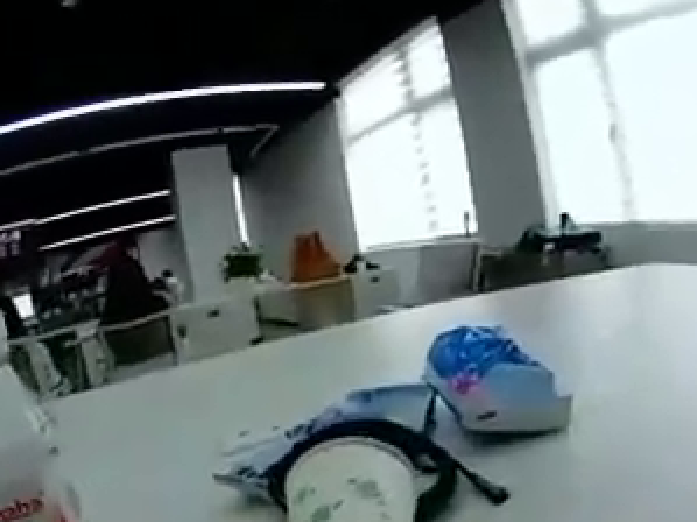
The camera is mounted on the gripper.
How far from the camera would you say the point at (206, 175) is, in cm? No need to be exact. I'd say 556 cm.
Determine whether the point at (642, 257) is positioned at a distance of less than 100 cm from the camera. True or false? false
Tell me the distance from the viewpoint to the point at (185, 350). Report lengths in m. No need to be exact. It's 2.77 m away.
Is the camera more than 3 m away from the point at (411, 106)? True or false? true
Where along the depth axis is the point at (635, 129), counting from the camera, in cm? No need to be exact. Depth: 240 cm.
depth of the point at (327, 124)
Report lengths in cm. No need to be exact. It's roughly 522 cm from the lens.
